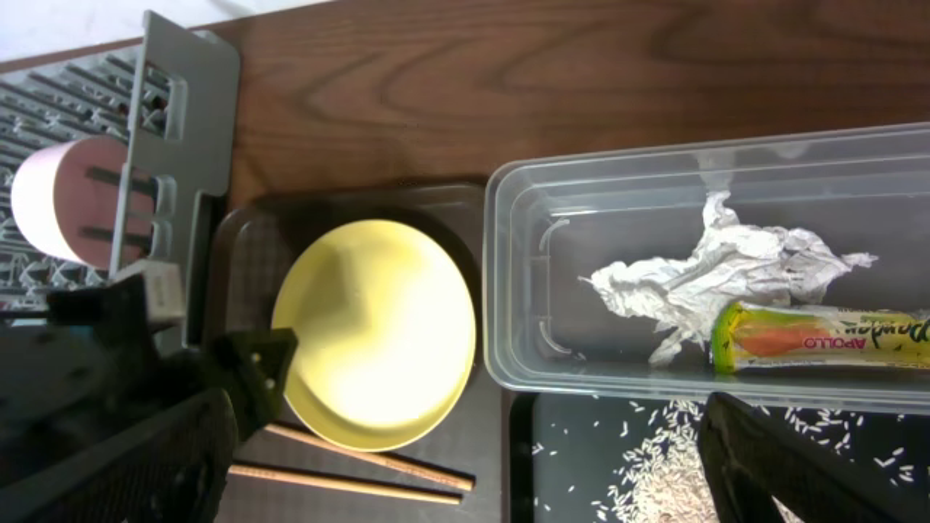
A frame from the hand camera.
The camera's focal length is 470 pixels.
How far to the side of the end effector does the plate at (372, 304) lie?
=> Left by 7.8 centimeters
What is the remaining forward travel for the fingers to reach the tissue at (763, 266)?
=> 19.7 centimeters
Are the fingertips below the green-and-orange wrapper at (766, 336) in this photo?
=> Yes
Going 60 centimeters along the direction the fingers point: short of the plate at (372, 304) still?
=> No
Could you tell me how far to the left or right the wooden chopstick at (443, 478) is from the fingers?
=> Left by 1.4 centimeters
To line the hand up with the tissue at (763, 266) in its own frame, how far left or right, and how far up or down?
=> Right by 19.0 centimeters / down by 5.6 centimeters
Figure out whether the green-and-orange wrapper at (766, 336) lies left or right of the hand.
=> Right
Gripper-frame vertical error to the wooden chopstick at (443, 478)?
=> Down by 23.4 centimeters
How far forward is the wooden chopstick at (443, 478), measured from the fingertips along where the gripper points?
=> 18.9 centimeters
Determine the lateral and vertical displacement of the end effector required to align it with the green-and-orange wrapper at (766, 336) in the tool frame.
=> Right by 18.6 centimeters / down by 9.1 centimeters
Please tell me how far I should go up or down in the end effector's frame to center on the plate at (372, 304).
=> Down by 13.2 centimeters
